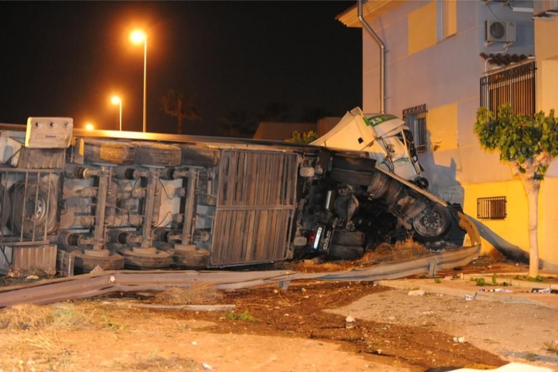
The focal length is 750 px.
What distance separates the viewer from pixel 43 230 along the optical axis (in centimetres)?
1163

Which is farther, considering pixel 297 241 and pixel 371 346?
pixel 297 241

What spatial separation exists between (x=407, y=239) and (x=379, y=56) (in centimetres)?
915

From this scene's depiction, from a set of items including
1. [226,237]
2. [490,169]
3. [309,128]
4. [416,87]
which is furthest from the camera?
[309,128]

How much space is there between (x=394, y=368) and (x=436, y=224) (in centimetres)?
1089

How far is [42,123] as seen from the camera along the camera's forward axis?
1141cm

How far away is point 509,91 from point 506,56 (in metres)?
1.69

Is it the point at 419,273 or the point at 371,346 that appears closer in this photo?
the point at 371,346

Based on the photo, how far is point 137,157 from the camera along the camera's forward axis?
40.6ft

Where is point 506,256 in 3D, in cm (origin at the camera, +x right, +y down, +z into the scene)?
(536, 165, 1761)

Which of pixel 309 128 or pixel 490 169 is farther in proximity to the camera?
pixel 309 128

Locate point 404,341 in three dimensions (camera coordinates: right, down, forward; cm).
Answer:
(133, 164, 791)

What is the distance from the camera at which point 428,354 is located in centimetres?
727

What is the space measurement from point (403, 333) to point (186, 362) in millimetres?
2961

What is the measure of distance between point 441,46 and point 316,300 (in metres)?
11.8

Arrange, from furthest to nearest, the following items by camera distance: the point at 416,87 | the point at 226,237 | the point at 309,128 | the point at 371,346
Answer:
1. the point at 309,128
2. the point at 416,87
3. the point at 226,237
4. the point at 371,346

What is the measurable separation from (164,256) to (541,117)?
266 inches

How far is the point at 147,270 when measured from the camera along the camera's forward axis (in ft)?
38.9

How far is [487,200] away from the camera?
1848 centimetres

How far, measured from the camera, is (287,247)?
48.5ft

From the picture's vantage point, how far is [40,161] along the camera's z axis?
38.1ft

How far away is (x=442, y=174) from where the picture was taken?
20406 millimetres

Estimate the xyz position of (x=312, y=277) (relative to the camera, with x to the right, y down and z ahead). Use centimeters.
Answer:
(53, 146, 1202)
